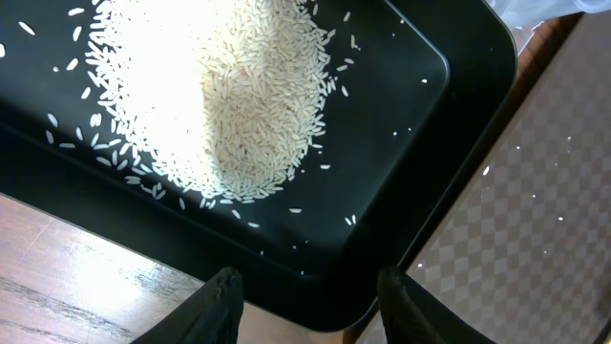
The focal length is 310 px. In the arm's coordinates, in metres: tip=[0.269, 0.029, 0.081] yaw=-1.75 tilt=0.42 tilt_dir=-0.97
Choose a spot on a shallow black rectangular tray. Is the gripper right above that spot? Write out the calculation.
Shallow black rectangular tray: at (387, 182)
Where the gripper would land: (258, 205)
Error right in the picture ≈ 0.083 m
Error up in the picture ≈ 0.010 m
Picture right, in the arm's axes = (cos(yaw), sin(yaw)) = (cos(-1.75), sin(-1.75)) = (-0.178, -0.984)
Picture up, in the arm's axes = (-sin(yaw), cos(yaw)) = (0.984, -0.178)
Move = error right × picture right + error up × picture up = 0.083 × (-0.178, -0.984) + 0.010 × (0.984, -0.178) = (-0.005, -0.083) m
Target = tip + move = (0.269, 0.029) + (-0.005, -0.083) = (0.264, -0.054) m
Length of the move = √((-0.005)² + (-0.083)²) = 0.083 m
Lined up (within 0.02 m)? 0.083 ≥ 0.02, so no
